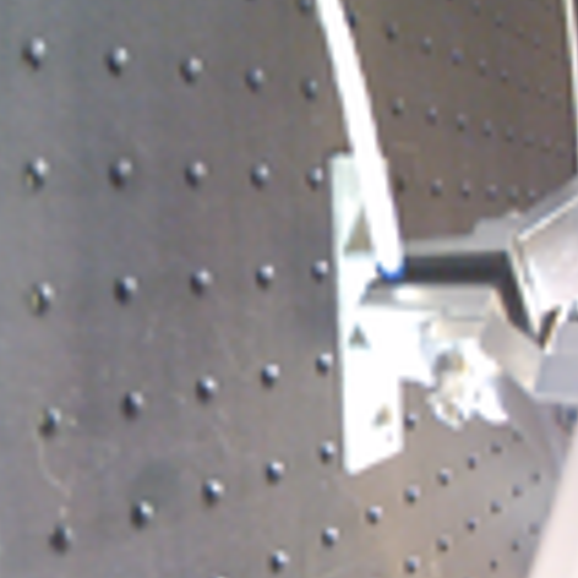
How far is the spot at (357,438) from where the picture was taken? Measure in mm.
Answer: Around 211 mm.
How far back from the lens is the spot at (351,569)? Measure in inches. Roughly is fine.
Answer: Around 8 in.
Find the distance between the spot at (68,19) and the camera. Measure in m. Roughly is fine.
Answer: Around 0.14 m.
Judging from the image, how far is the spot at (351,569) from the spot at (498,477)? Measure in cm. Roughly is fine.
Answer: Around 12 cm.
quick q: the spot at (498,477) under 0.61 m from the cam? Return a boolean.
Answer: True
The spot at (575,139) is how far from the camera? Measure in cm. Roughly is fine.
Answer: Around 37 cm.
